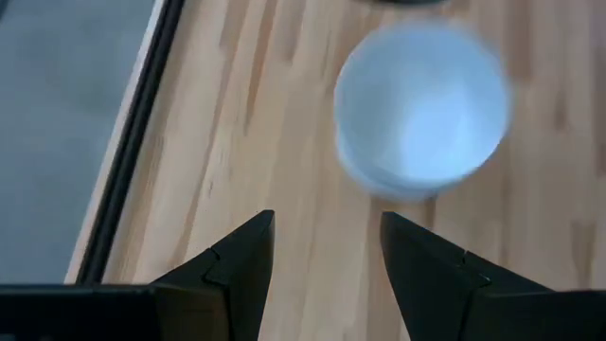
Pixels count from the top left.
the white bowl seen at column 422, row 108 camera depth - 331 mm
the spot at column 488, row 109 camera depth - 295 mm
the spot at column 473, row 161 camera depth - 281 mm
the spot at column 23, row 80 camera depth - 1416 mm
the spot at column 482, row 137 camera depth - 290 mm
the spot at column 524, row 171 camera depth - 424 mm
